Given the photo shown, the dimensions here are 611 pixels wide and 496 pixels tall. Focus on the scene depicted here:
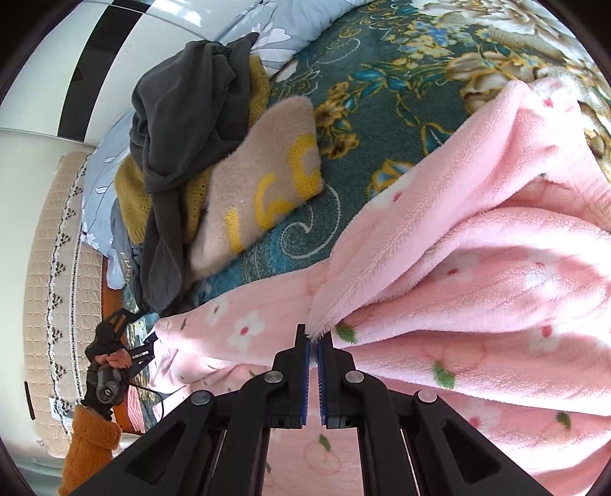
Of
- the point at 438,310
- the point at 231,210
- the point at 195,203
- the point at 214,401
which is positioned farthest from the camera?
the point at 195,203

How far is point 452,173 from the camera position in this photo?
0.323ft

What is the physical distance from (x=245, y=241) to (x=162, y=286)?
0.18 metres

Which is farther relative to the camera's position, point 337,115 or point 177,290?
point 177,290

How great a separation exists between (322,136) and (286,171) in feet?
0.20

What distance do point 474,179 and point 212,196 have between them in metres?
0.28

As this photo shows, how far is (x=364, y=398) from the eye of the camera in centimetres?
6.4

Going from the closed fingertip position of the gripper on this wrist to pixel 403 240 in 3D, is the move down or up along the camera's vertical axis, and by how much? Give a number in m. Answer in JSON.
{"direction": "up", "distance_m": 0.051}

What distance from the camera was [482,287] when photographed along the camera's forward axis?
99mm

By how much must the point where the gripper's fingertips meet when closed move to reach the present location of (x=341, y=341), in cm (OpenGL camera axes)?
(1.7, -0.6, -0.4)

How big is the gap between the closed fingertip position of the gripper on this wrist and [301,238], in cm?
12.1

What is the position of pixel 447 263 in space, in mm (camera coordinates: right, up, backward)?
(79, 3, -119)

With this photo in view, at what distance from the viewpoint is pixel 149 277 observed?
0.33 metres

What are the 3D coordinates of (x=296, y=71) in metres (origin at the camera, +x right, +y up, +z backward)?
(-0.021, 0.315, -0.277)

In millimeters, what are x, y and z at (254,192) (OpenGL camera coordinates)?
(-61, 84, -243)

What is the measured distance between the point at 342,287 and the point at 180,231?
11.07 inches

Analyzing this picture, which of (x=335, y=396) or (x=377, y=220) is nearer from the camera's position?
(x=335, y=396)

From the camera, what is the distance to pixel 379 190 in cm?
18.4

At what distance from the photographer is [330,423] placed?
0.210ft

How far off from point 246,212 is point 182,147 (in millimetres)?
132

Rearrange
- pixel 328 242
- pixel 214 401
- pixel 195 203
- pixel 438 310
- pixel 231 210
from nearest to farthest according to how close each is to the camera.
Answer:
pixel 214 401, pixel 438 310, pixel 328 242, pixel 231 210, pixel 195 203

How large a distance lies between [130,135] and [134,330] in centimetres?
74.6

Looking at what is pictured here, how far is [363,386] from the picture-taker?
0.07m

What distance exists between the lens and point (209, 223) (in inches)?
11.13

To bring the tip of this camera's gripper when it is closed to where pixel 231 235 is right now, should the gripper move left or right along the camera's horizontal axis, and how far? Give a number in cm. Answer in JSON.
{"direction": "left", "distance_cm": 9.6}

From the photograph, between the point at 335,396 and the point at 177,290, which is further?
the point at 177,290

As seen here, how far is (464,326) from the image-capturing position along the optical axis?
0.336ft
